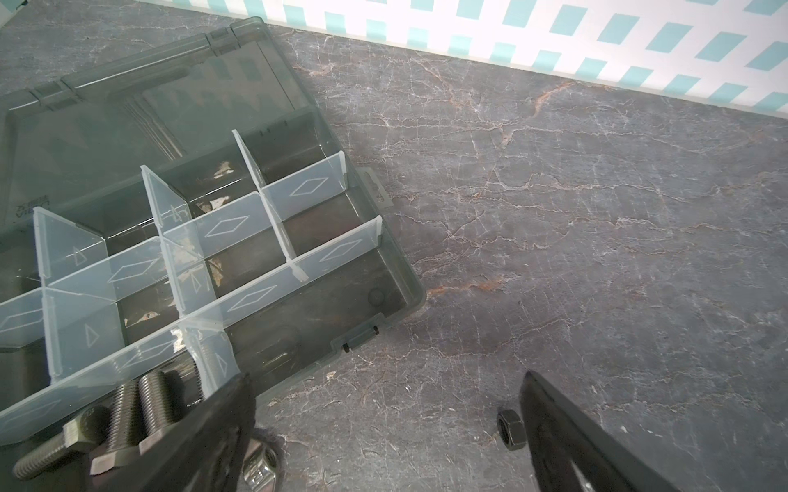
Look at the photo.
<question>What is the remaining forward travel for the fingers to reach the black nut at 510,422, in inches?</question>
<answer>Close to 2.2 inches.</answer>
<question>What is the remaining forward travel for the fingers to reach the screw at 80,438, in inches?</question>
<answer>Close to 1.7 inches.</answer>
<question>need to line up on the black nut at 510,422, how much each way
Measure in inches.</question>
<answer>It needs 3.5 inches right and 4.3 inches down.</answer>
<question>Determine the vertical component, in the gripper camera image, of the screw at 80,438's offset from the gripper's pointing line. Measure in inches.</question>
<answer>Just 4.0 inches down.</answer>
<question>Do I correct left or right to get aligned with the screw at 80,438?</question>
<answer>Easy: left.</answer>
